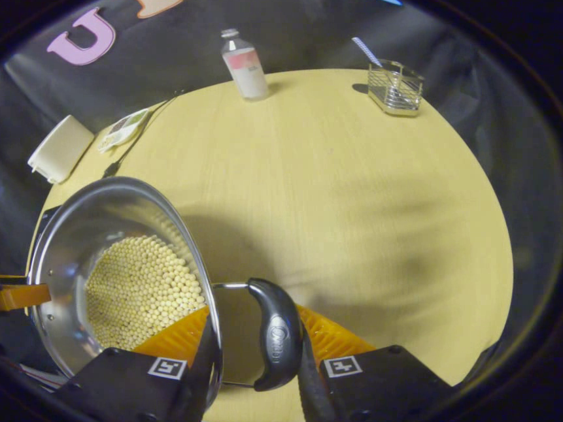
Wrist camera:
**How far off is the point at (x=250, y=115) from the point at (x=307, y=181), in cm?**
20.4

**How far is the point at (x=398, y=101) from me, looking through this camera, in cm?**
26.6

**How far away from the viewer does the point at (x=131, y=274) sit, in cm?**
17.3

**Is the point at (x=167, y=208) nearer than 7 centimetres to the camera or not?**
no

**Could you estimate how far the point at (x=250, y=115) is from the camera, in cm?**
35.0

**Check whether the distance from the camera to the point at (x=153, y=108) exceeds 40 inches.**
no

